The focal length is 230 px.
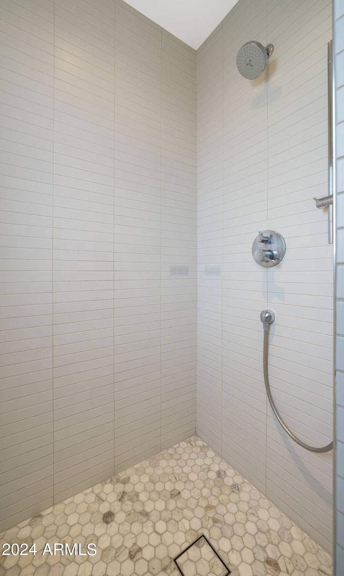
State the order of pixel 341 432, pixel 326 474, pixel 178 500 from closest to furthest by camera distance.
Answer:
1. pixel 341 432
2. pixel 326 474
3. pixel 178 500

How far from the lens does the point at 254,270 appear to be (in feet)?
4.01

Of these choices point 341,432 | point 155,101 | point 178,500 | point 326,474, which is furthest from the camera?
point 155,101

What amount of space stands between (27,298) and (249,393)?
4.03 ft

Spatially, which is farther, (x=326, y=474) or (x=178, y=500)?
(x=178, y=500)

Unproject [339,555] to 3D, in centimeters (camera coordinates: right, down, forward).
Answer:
(33, 53, 46)

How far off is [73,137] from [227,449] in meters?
1.94

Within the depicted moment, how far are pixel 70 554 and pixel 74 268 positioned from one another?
1214 millimetres

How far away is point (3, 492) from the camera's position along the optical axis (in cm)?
103

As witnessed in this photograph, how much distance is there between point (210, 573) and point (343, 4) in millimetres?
1701

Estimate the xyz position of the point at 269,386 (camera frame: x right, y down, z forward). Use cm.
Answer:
(47, 48, 112)

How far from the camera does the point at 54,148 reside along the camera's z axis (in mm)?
1118

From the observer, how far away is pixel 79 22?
1.16 metres

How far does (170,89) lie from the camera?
1.48 m

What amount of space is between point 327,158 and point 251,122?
20.3 inches

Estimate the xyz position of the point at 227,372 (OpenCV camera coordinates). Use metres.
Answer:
(0.33, 0.52, 1.41)

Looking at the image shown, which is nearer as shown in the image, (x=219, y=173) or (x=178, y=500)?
(x=178, y=500)

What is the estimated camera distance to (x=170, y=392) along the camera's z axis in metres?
1.54

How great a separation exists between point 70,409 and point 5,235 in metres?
0.89

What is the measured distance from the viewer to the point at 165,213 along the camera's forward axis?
1481 mm

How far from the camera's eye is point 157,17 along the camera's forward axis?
53.5 inches

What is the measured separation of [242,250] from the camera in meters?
1.29
